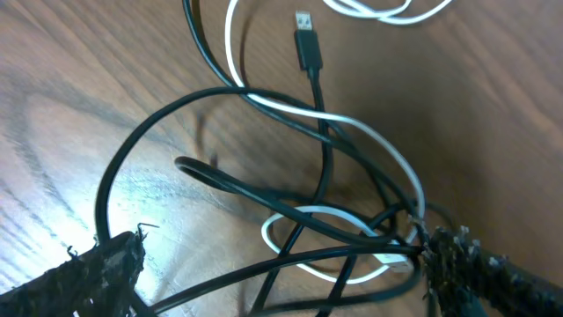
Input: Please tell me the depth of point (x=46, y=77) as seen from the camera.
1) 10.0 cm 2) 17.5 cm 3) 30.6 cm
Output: 2) 17.5 cm
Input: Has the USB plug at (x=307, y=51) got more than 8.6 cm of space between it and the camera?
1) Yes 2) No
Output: 1) Yes
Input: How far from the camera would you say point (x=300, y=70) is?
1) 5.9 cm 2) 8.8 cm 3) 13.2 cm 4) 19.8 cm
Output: 4) 19.8 cm
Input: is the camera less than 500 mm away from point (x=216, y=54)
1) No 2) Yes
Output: 2) Yes
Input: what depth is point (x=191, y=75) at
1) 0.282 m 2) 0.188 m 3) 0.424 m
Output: 2) 0.188 m
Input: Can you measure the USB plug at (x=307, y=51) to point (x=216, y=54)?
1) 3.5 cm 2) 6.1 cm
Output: 2) 6.1 cm
